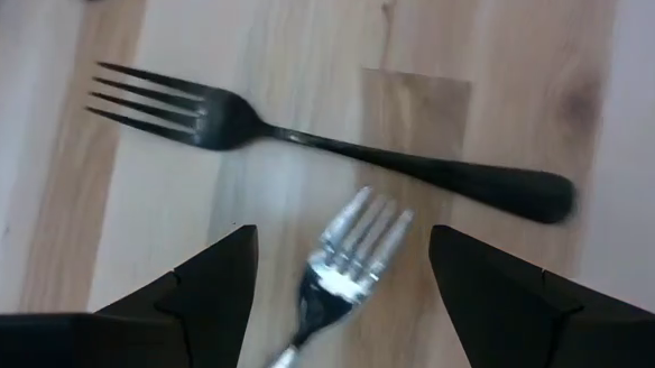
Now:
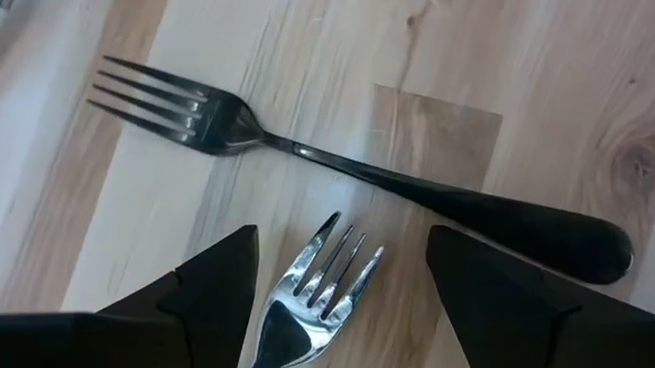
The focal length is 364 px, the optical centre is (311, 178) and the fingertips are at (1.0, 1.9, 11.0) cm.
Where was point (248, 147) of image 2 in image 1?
[253, 141]
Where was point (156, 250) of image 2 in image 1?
[176, 244]
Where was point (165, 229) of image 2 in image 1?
[182, 225]
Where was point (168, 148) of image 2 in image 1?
[173, 148]
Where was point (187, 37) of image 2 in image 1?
[175, 40]
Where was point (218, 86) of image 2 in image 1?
[211, 85]
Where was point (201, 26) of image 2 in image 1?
[186, 29]
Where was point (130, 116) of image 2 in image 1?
[132, 120]
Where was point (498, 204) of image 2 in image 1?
[477, 171]
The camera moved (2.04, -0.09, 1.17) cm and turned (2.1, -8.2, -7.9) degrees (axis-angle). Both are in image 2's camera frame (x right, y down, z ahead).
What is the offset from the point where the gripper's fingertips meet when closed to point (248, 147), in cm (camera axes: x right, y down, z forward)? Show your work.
Same point in image 1: (253, 141)
Lens distortion: small
Corrected for the turn = (253, 141) rotated by (-2.1, 8.2, 7.9) degrees = (310, 151)
Shift in x = 310 − 248 = 62 px
Pixels from centre = 310 − 311 = -1 px
Depth = (focal length × move right − pixels from centre × move ahead) / shift = (364 × 2.04 − (-1) × 1.17) / 62 = (742.56 − (-1.17)) / 62 = 743.73 / 62 = 12.0 cm
Right of the camera = (x − centre x) × depth / focal length = (248 − 311) × 12.0 / 364 = -2.1 cm
Down from the camera = (y − centre y) × depth / focal length = (147 − 178) × 12.0 / 364 = -1.0 cm
Offset = (right, down, depth) − fingertips = (-2.1, -1.0, 12.0) − (1.0, 1.9, 11.0) = (-3.1, -2.9, 1.0) cm
Would closing now pinch that exact spot? no
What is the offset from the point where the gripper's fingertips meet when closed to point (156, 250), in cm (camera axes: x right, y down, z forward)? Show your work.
Same point in image 1: (176, 244)
Lens distortion: small
Corrected for the turn = (176, 244) rotated by (-2.1, 8.2, 7.9) degrees = (224, 240)
Shift in x = 224 − 156 = 68 px
Pixels from centre = 224 − 311 = -87 px
Depth = (focal length × move right − pixels from centre × move ahead) / shift = (364 × 2.04 − (-87) × 1.17) / 68 = (742.56 − (-101.79)) / 68 = 844.35 / 68 = 12.4 cm
Right of the camera = (x − centre x) × depth / focal length = (156 − 311) × 12.4 / 364 = -5.3 cm
Down from the camera = (y − centre y) × depth / focal length = (250 − 178) × 12.4 / 364 = 2.5 cm
Offset = (right, down, depth) − fingertips = (-5.3, 2.5, 12.4) − (1.0, 1.9, 11.0) = (-6.3, 0.6, 1.4) cm
Would closing now pinch that exact spot? no
